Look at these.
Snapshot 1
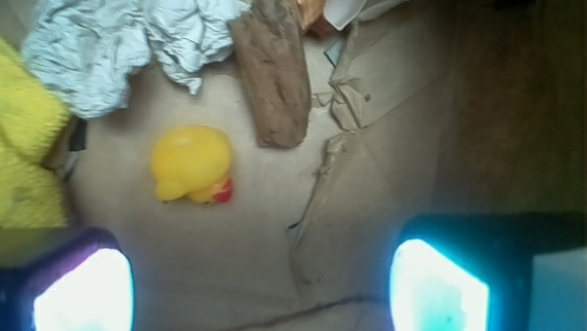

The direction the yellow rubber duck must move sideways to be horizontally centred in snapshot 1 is right.
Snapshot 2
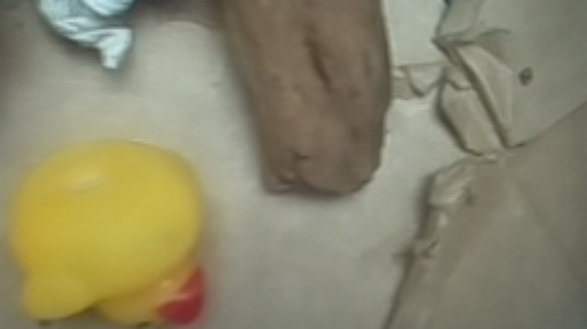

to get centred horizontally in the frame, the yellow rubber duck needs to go right.
